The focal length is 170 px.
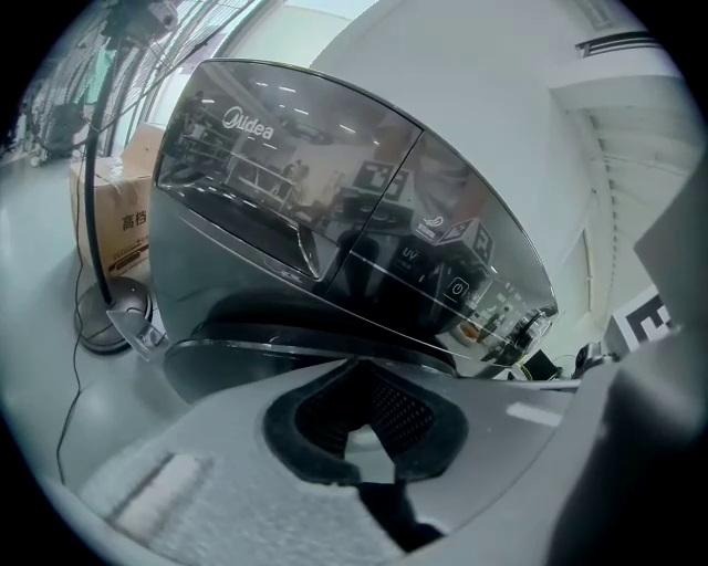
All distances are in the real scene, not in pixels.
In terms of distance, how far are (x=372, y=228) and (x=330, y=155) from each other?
49 mm

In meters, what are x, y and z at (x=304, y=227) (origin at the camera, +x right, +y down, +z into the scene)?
(-0.031, -0.032, 0.097)

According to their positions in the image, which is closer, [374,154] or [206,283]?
[374,154]

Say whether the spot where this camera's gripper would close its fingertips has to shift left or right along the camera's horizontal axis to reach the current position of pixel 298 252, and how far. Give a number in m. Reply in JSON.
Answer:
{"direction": "left", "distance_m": 0.045}

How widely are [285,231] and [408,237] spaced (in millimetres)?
77

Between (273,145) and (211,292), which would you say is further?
(211,292)

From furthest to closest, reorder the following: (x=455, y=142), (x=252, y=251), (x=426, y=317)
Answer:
1. (x=426, y=317)
2. (x=252, y=251)
3. (x=455, y=142)

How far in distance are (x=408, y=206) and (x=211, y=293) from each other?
0.172 m

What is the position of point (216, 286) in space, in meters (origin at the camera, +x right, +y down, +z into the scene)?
(-0.119, 0.006, 0.119)

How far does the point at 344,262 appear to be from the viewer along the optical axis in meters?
0.107

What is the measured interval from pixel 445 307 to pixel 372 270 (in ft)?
0.227

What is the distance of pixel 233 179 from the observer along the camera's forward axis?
8.3 cm

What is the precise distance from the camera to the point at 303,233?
0.099 metres

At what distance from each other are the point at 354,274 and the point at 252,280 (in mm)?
77

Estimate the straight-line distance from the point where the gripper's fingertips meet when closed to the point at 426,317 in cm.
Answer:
5.7

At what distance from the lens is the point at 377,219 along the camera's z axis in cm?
9.5

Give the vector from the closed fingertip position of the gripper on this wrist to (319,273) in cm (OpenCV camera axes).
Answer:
(-3.2, -5.8, 0.0)

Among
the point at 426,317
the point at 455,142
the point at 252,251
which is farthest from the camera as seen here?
the point at 426,317

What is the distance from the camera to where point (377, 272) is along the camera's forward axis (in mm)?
109

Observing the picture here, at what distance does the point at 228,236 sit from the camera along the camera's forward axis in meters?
0.099

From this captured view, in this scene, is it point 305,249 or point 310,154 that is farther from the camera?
point 305,249

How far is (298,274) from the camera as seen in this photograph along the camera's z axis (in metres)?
0.111

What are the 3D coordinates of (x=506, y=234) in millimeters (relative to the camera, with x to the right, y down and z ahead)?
(113, -34, 98)

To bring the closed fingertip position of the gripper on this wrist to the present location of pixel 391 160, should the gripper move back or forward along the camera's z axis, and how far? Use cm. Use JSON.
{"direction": "back", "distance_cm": 2.9}

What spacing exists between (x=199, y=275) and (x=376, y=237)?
152 millimetres

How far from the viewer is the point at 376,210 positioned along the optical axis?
93 millimetres

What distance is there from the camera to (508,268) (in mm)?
110
